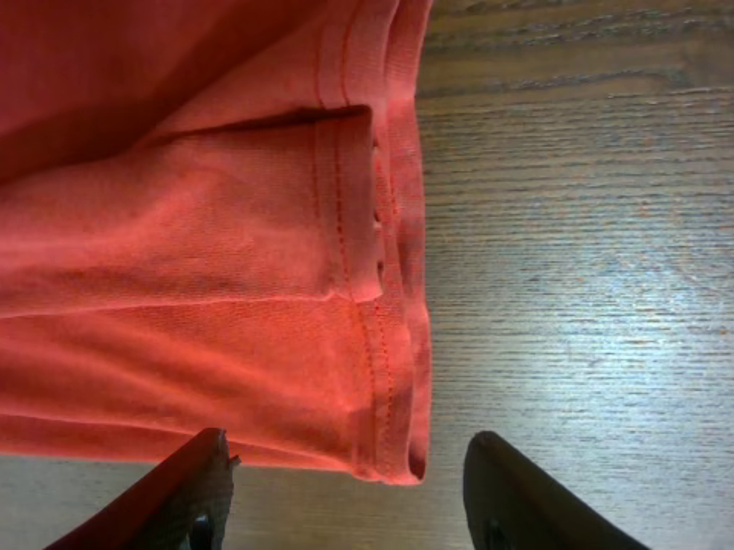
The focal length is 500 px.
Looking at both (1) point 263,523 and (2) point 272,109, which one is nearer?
(2) point 272,109

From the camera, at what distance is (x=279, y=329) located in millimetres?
156

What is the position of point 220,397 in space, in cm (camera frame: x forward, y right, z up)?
(17.1, -5.1, -4.3)

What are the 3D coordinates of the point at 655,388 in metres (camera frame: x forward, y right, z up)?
(0.169, 0.096, -0.038)

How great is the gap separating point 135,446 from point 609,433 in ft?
0.57

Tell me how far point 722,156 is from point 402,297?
0.305ft

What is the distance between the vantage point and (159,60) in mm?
130

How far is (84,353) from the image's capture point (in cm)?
16.7

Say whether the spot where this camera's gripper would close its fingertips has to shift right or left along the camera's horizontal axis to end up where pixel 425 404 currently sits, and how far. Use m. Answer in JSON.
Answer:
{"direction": "right", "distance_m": 0.024}

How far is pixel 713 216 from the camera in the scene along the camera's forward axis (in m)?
0.14

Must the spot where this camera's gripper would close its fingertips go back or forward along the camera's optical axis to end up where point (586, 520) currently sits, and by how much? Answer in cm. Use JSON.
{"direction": "back", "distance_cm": 3.3}

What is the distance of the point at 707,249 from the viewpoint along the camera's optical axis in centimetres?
14.6

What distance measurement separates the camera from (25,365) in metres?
0.17

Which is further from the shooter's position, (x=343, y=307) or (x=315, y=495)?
(x=315, y=495)

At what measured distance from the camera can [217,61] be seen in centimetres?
12.9

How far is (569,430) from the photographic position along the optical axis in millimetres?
179

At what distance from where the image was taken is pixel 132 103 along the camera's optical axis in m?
0.14

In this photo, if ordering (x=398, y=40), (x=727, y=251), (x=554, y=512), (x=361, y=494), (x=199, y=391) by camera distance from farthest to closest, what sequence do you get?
1. (x=361, y=494)
2. (x=199, y=391)
3. (x=727, y=251)
4. (x=398, y=40)
5. (x=554, y=512)

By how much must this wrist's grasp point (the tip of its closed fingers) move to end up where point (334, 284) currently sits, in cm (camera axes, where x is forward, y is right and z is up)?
(4.4, -0.5, 3.2)

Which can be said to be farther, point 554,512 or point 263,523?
point 263,523

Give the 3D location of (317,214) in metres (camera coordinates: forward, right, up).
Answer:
(0.129, -0.013, 0.016)

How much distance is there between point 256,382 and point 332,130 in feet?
0.30

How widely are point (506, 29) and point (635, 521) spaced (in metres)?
0.19

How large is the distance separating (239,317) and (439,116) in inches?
3.33

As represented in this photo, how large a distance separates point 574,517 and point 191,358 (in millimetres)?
133

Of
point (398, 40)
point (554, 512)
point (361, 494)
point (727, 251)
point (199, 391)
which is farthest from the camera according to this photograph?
point (361, 494)

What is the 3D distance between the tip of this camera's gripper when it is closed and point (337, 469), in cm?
9.7
